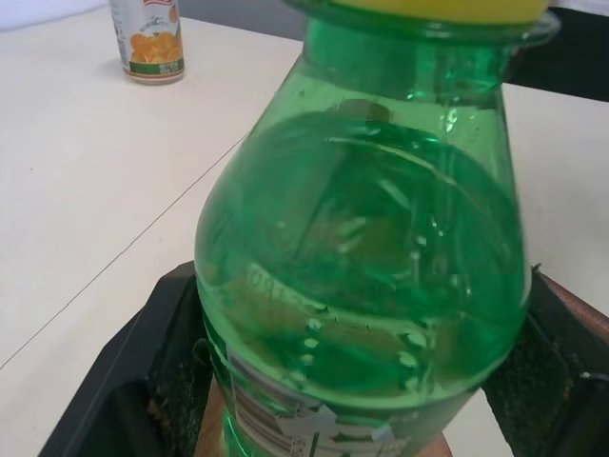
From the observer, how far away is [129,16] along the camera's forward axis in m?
0.371

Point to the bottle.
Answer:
(362, 268)

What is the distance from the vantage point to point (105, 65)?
43.4 cm

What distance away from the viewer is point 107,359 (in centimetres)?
6.0

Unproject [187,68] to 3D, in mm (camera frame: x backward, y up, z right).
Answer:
(-453, 196, -140)

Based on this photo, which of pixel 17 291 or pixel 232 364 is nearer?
pixel 232 364

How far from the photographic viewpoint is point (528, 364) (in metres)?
0.067

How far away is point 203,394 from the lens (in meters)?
0.074

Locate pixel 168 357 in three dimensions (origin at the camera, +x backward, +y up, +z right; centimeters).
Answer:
(-6.1, -2.1, -2.2)

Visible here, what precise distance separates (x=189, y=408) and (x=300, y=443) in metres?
0.021

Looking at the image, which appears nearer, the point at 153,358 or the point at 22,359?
the point at 153,358

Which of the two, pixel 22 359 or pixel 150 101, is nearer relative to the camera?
pixel 22 359

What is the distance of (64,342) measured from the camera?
17.3cm

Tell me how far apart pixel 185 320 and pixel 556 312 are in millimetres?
67

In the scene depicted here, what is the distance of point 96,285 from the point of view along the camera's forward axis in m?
0.199

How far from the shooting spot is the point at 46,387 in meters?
0.156

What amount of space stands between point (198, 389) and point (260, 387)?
1.8 centimetres

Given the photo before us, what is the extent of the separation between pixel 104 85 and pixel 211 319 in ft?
1.365
